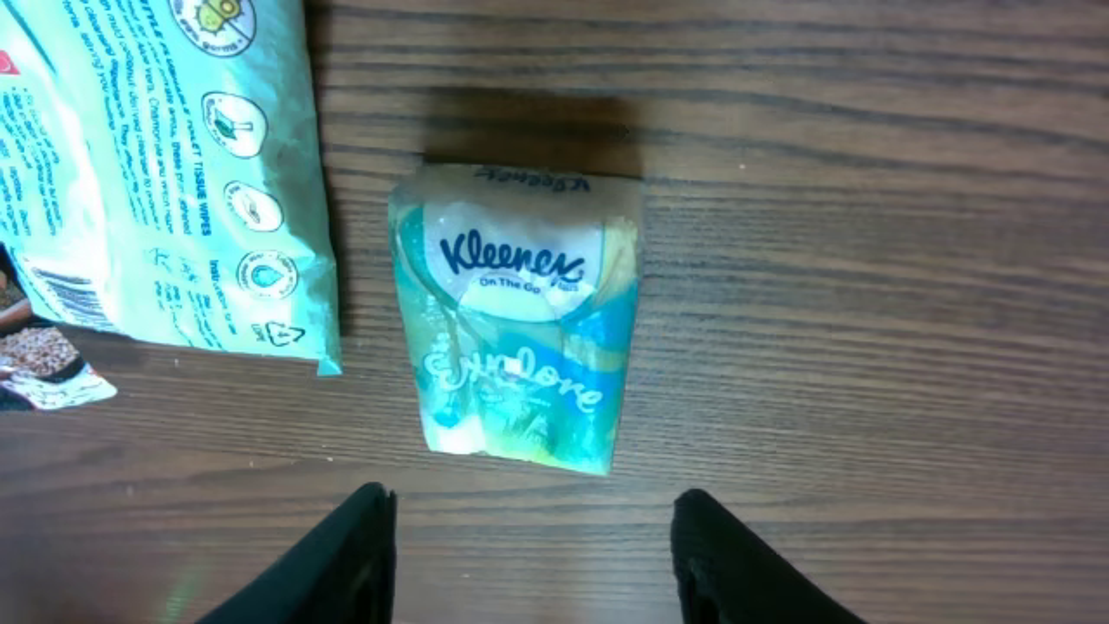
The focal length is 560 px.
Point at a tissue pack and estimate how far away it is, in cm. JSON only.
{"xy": [515, 321], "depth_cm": 12.0}
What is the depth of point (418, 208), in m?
0.112
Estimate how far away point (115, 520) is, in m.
0.243
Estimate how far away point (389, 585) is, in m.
0.092
